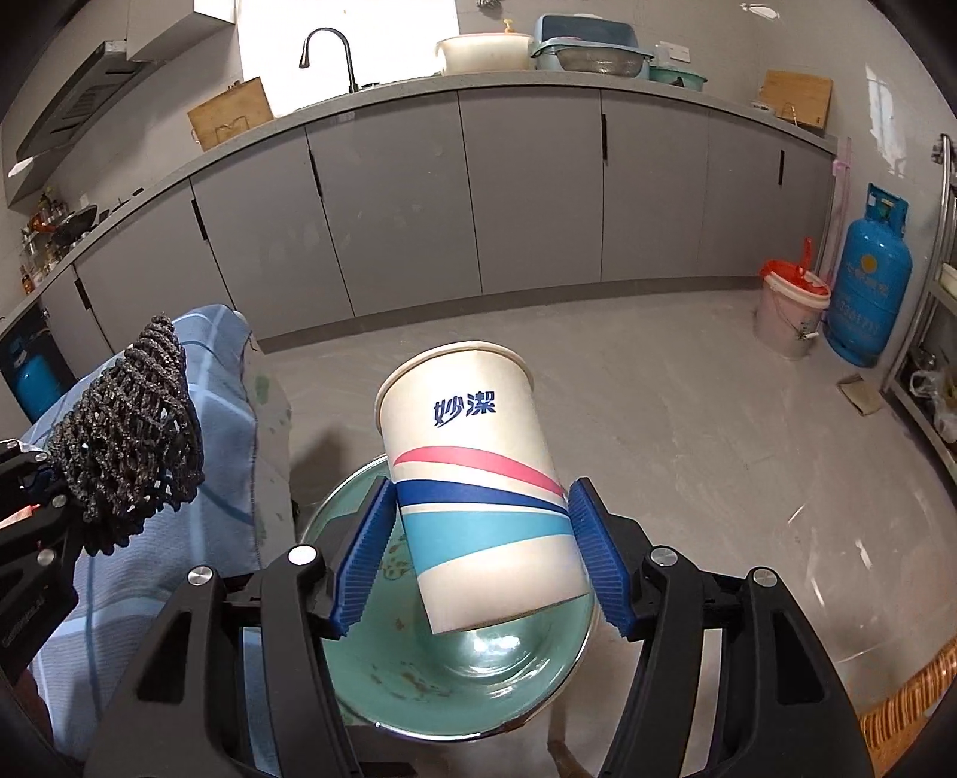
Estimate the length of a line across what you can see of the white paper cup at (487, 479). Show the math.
Physical span ≈ 5.0 cm
Edges: (399, 504), (552, 462)
Apparent span = sqrt((552 - 399)^2 + (504 - 462)^2) = 159 px
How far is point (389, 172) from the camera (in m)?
0.865
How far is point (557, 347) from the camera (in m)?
1.044
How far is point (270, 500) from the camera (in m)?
0.399
